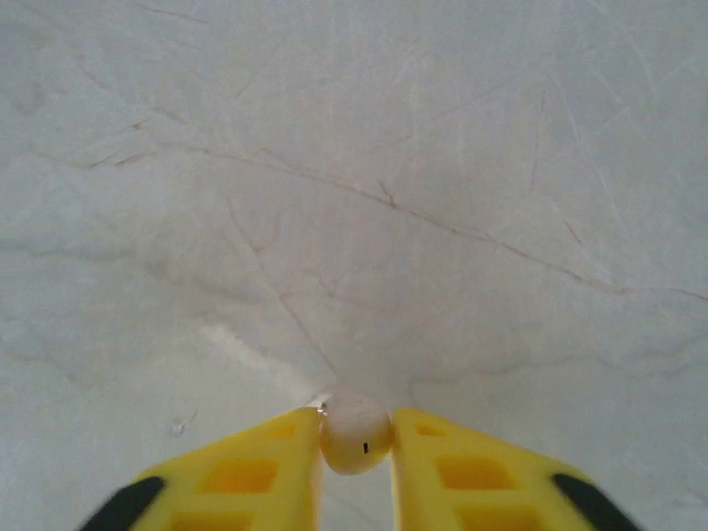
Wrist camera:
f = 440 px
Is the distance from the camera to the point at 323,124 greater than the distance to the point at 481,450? Yes.
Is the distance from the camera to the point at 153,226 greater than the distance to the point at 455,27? Yes.
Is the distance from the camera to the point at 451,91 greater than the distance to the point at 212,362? No.
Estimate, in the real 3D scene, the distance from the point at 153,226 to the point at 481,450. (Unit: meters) 0.105
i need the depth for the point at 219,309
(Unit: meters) 0.125
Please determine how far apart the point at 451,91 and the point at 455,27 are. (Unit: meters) 0.015
